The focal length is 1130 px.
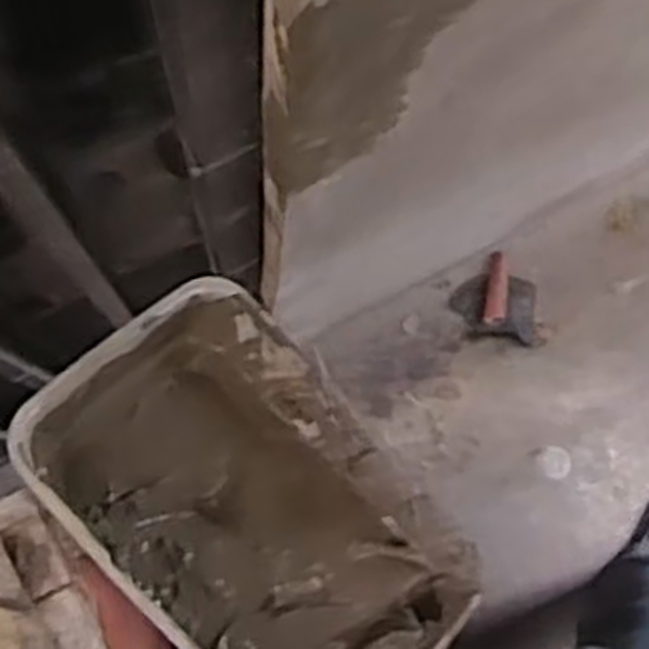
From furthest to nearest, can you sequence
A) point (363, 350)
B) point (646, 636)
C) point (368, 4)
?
point (363, 350)
point (646, 636)
point (368, 4)

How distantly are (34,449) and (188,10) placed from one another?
7.00 inches

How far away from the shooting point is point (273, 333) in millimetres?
468

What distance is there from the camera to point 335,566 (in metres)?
0.470

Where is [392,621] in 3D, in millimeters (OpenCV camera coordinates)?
(27, 119, 462)

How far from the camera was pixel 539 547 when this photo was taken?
1.619 meters

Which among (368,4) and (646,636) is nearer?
(368,4)

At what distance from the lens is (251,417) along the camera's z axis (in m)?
0.478

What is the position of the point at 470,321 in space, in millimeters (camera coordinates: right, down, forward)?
(208, -5, 1622)

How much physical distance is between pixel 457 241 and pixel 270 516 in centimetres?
116.0

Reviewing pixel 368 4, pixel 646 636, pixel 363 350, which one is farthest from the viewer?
pixel 363 350

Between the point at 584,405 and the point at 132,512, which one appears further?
the point at 584,405

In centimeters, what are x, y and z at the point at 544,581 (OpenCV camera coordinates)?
(30.5, 35.6, 160.8)

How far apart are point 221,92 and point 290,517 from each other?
0.636 feet

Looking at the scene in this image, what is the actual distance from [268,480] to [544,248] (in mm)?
1229

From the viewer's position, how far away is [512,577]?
63.63 inches

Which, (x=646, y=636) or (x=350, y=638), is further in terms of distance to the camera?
(x=646, y=636)

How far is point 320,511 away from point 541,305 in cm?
122.9

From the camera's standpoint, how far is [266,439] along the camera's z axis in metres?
0.477

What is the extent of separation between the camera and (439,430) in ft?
5.305

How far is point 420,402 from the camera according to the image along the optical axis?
161.9 centimetres

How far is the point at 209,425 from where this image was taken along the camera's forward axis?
479mm

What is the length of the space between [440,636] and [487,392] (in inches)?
45.98
